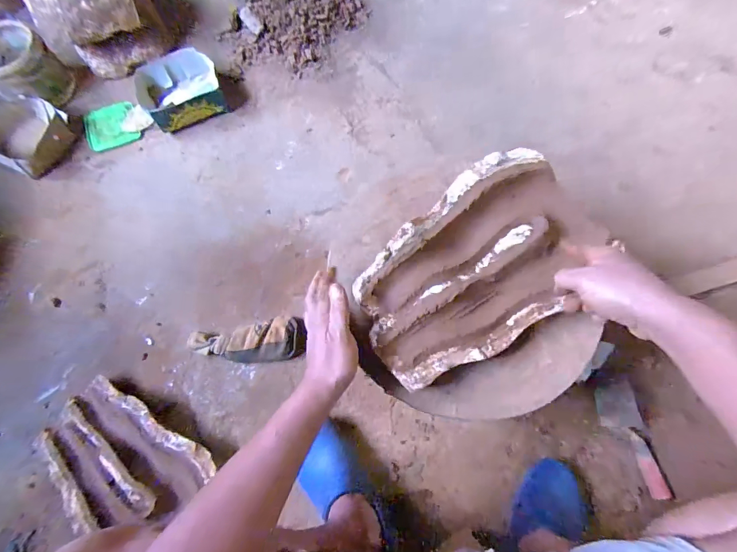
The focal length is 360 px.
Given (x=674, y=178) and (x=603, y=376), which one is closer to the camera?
(x=603, y=376)

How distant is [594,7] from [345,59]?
2.496 ft

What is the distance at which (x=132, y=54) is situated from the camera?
3.227 ft

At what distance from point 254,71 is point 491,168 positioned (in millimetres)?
837

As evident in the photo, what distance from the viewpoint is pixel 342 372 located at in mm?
399

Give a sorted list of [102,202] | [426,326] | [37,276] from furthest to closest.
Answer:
[102,202] → [37,276] → [426,326]

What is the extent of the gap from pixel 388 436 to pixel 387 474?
0.238 feet

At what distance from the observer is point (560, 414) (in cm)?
74.0

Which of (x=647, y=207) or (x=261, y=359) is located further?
(x=647, y=207)

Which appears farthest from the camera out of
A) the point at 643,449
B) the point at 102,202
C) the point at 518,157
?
the point at 102,202

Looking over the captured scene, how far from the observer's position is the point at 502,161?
50.7 cm

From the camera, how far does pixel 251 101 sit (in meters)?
1.05

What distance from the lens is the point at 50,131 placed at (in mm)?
918

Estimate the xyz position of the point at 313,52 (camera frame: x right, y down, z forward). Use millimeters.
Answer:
(-155, -626, 1010)

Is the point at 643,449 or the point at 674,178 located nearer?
the point at 643,449

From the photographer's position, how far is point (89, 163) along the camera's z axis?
2.899ft

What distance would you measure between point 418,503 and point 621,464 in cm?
40.3

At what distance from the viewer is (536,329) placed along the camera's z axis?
503 millimetres

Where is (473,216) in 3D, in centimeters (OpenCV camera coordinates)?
(14.6, -8.3, 50.0)

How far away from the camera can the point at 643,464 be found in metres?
0.69

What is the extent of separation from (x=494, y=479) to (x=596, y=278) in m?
0.51

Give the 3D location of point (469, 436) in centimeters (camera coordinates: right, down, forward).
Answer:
(20.8, 33.0, 74.1)

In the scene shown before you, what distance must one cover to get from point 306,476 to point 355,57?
110.3 cm
